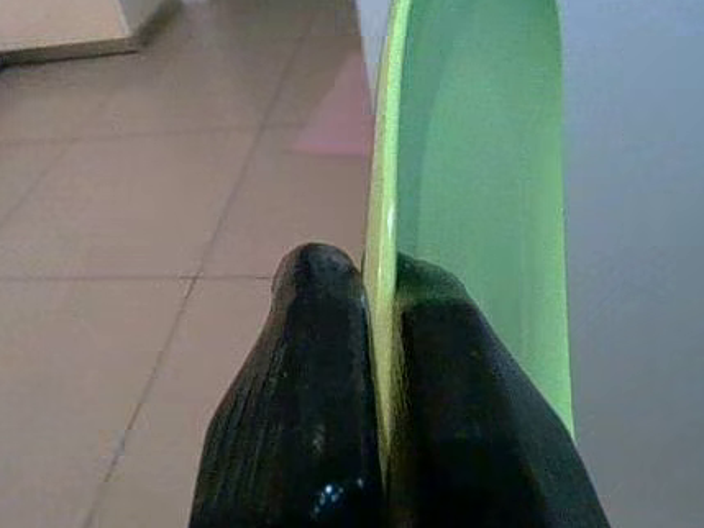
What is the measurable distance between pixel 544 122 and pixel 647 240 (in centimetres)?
32.3

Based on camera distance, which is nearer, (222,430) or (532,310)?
(222,430)

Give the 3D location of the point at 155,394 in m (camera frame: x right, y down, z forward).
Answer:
(-0.292, 0.193, 0.992)

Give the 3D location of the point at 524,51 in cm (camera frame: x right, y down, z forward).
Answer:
(4.5, -5.6, 17.5)

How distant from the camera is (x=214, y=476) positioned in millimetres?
64

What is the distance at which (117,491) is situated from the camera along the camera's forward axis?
2.931 feet

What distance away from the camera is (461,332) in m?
0.072

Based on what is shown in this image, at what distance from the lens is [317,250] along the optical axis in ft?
0.280

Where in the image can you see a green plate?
[481, 138]

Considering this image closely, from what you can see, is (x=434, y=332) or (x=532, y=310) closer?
(x=434, y=332)

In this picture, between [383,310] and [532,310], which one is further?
[532,310]

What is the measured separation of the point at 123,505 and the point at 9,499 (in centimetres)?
16.9

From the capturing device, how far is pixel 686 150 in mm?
423

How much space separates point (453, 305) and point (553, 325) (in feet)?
0.471

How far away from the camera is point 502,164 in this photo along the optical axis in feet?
0.578

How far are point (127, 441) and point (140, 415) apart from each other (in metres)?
0.042

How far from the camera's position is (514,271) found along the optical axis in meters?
0.187

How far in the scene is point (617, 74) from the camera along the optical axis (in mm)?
392
